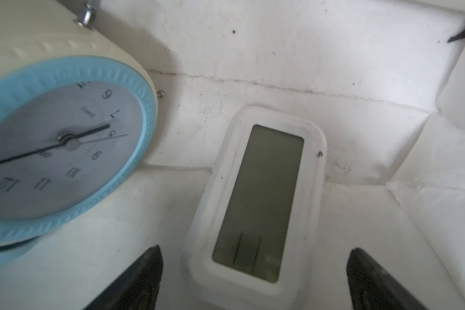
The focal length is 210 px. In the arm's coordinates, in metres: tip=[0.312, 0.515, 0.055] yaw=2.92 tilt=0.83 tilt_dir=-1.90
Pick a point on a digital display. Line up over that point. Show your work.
Digital display: pixel (258, 200)
Spot straight below the gripper: (254, 257)
Gap right in the picture ≈ 0.001 m
Gap up in the picture ≈ 0.023 m
Picture right, in the arm's axes = (cos(yaw), sin(yaw)) = (cos(2.92), sin(2.92)) = (-0.976, 0.220)
Picture up, in the arm's axes = (-sin(yaw), cos(yaw)) = (-0.220, -0.976)
Move = gap right · picture right + gap up · picture up = 0.001 · (-0.976, 0.220) + 0.023 · (-0.220, -0.976) = (-0.006, -0.022) m
New position = tip + move = (0.312, 0.515) + (-0.006, -0.022) = (0.306, 0.493) m
Distance to move = √((-0.006)² + (-0.022)²) = 0.023 m
Already lined up (within 0.02 m)? 0.023 ≥ 0.02, so no
